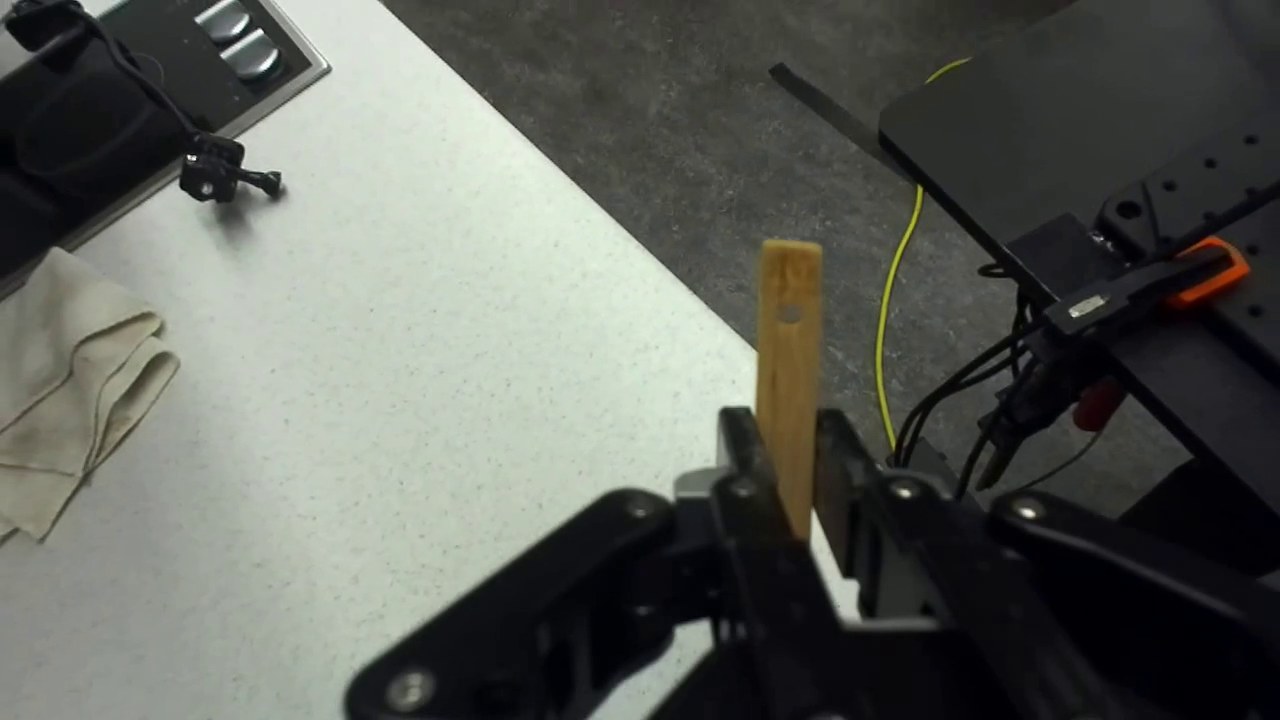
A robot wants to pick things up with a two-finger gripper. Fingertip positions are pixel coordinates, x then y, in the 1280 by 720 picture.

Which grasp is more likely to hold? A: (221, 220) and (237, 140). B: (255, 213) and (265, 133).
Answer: A

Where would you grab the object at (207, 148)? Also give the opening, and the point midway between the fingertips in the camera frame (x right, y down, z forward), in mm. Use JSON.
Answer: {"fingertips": [[192, 217], [269, 153]], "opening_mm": 71, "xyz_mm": [-296, -127, 529]}

